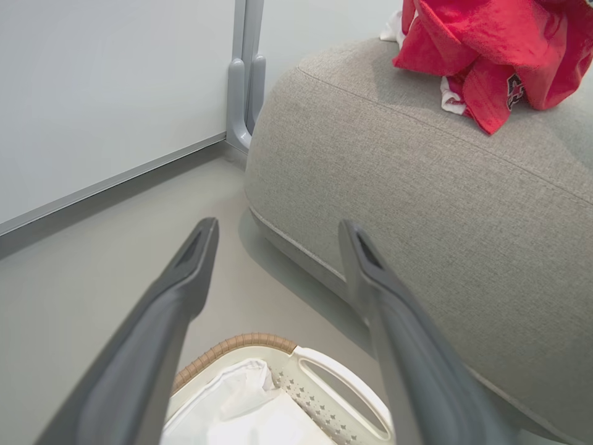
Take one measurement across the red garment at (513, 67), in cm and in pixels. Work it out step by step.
Actual size ≈ 17.3 cm
Edge pixels: (397, 67), (588, 67)
Size in pixels = 588 - 397 = 191 px
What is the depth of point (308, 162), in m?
0.352
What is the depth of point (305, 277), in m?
0.528
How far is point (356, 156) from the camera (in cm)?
31.6
